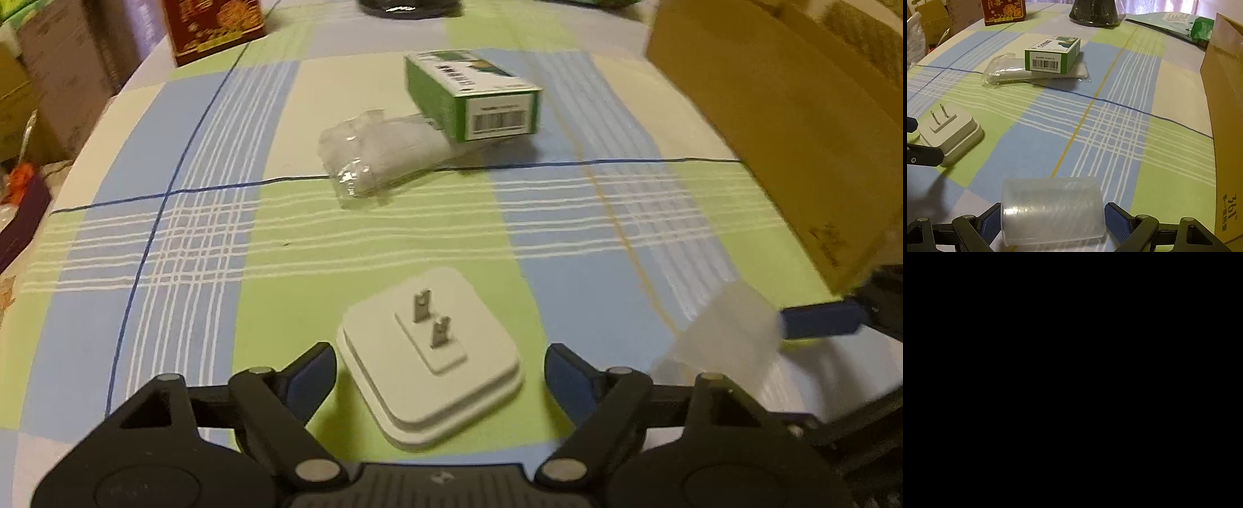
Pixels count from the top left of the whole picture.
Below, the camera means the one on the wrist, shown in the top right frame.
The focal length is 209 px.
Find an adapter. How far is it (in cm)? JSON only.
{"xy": [956, 133], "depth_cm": 19.2}
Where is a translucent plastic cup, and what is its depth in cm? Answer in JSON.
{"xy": [1053, 205], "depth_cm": 11.7}
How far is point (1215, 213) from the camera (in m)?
0.15
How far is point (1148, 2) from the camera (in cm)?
97.1
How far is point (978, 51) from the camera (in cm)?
36.0
